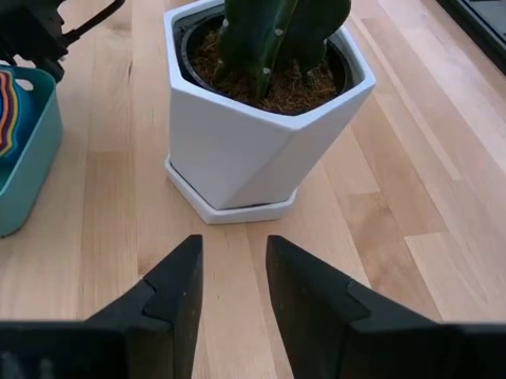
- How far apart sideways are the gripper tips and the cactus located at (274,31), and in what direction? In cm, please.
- About 2.5 cm to the right, I think.
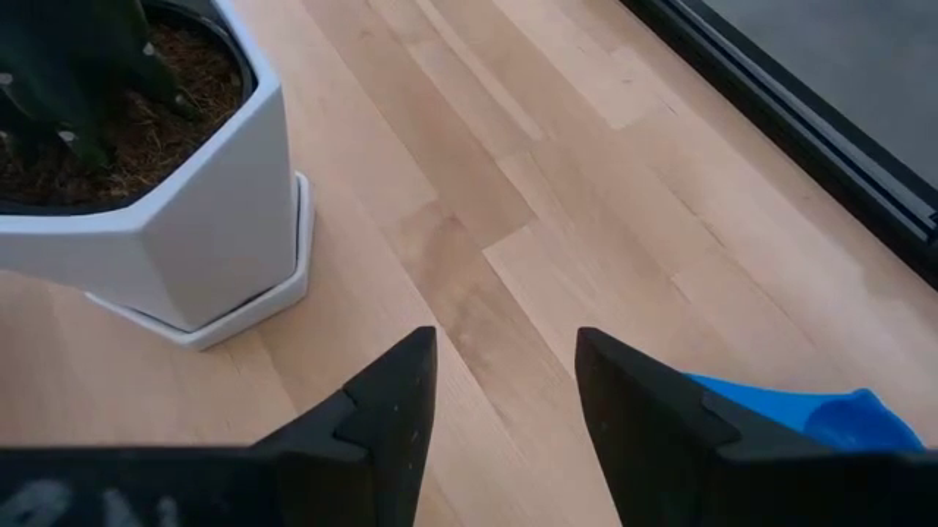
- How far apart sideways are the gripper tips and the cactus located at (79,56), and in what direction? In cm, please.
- About 13.5 cm to the left, I think.
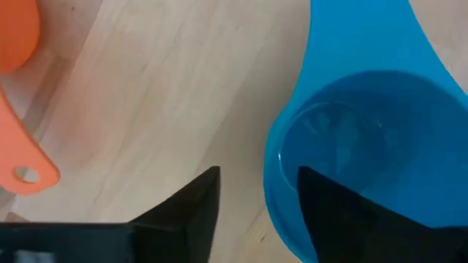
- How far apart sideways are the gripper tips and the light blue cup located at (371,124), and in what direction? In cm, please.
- About 6.6 cm to the right, I think.
